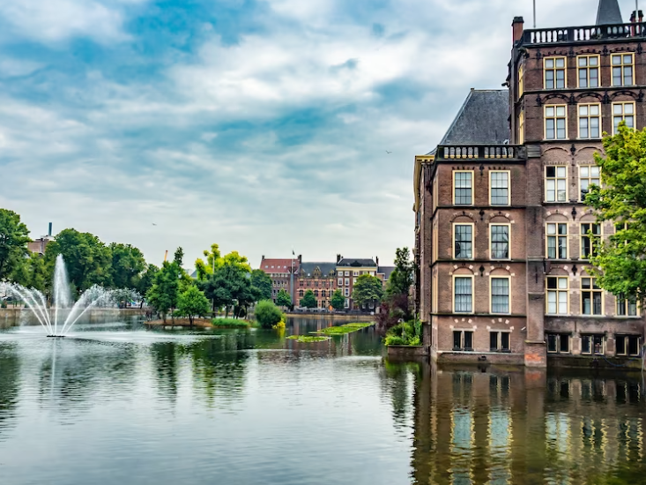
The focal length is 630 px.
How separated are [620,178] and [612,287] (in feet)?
19.2

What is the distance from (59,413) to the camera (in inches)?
955

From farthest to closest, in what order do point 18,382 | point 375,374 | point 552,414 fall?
point 375,374
point 18,382
point 552,414

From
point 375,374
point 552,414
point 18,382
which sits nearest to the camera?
point 552,414

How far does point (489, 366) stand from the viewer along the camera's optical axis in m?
41.5

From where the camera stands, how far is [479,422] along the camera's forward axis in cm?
2343

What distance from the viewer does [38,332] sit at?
254ft

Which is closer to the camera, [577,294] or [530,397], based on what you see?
[530,397]

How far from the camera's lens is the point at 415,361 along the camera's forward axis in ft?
152

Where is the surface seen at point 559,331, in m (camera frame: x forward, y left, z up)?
(42.25, -15.68, -5.89)

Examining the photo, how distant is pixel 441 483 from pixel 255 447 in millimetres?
6180

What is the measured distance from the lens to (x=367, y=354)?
177 feet

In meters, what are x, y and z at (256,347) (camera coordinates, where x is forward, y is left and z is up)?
(58.67, 6.29, -9.88)

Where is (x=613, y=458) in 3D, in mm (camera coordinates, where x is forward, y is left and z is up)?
(18534, -8447, -6291)

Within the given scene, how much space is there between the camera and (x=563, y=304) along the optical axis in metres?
42.4

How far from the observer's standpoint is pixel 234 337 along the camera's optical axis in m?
75.3

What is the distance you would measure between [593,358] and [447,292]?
1022cm

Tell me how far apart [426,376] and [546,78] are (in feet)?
71.5

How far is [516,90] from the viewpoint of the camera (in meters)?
45.9

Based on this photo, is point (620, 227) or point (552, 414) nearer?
point (552, 414)

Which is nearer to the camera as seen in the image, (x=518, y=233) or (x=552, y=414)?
(x=552, y=414)

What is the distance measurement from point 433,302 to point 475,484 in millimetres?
31165

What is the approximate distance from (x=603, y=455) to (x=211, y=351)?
39.4 m
